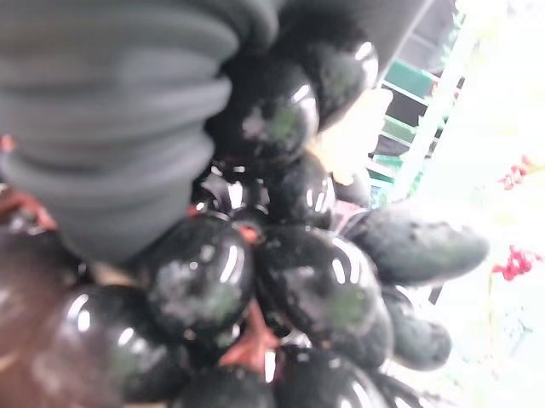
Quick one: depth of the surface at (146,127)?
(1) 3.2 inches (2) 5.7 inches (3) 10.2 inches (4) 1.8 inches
(4)
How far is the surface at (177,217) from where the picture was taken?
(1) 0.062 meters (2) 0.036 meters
(1)
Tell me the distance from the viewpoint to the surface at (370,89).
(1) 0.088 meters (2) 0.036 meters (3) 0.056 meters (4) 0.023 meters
(1)
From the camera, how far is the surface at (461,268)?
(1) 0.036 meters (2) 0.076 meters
(2)
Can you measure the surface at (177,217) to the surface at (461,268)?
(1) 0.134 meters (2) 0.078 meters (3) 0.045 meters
(2)
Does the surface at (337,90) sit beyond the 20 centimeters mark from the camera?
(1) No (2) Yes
(1)
